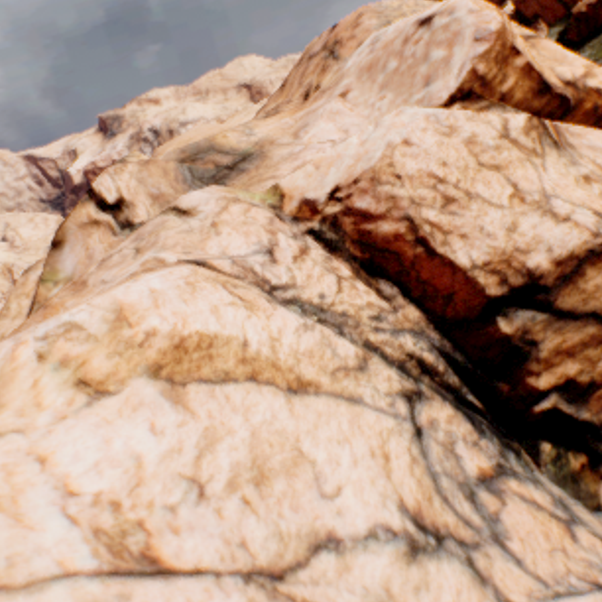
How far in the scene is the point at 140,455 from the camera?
27.3ft

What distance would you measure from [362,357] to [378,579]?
4.46 metres

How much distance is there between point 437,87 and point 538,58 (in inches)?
185

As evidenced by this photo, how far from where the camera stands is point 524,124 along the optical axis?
46.8 feet

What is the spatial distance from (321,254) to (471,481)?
531cm

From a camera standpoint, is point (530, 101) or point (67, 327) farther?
point (530, 101)

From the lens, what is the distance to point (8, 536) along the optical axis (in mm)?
6622

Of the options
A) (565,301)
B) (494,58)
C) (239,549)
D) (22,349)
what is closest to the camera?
(239,549)

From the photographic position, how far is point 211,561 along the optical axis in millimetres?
7421

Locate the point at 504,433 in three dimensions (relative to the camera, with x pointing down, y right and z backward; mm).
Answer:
(2681, 4183, -13783)

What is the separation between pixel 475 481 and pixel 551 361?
3.32 m

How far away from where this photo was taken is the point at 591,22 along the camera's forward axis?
60654 mm

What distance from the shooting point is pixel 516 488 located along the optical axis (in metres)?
12.1

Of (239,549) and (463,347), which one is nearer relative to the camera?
(239,549)

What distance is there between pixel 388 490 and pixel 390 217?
578 cm

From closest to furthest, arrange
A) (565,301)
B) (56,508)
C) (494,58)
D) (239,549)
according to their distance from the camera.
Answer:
1. (56,508)
2. (239,549)
3. (565,301)
4. (494,58)

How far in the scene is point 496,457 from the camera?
42.0 feet

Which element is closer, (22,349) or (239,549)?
(239,549)

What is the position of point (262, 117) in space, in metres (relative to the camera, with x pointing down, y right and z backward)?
(-6.98, -1.49, -23.02)

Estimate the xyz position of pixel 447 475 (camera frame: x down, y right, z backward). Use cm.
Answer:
(290, 245, -1129)

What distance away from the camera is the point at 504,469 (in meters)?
12.7

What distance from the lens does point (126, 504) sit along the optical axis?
25.0ft

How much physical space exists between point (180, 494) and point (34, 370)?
2666 millimetres
